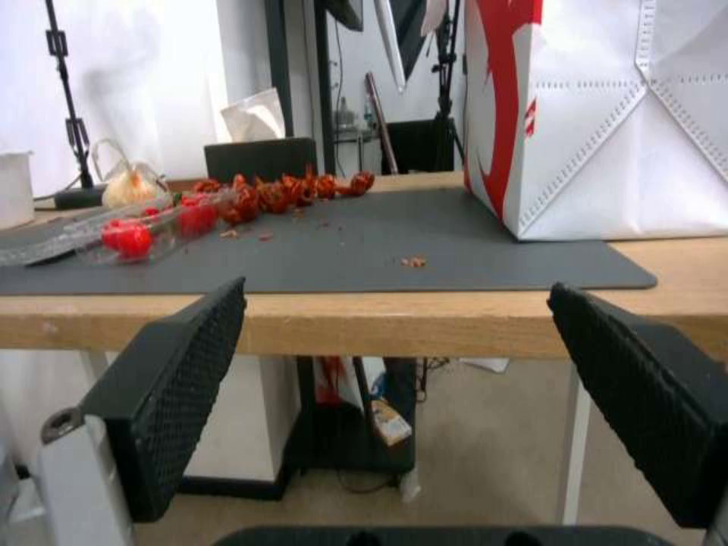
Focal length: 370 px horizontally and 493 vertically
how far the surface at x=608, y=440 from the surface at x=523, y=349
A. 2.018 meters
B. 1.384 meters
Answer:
B
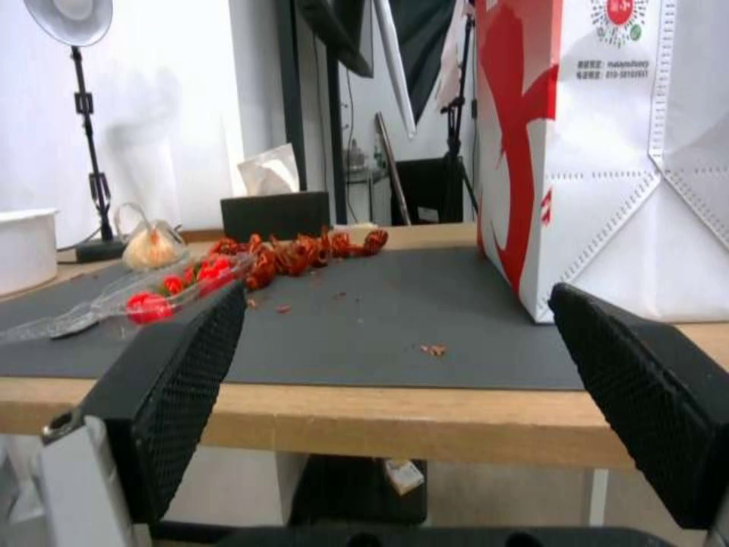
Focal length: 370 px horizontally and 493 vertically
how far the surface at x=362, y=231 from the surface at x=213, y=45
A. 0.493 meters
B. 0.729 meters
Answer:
A
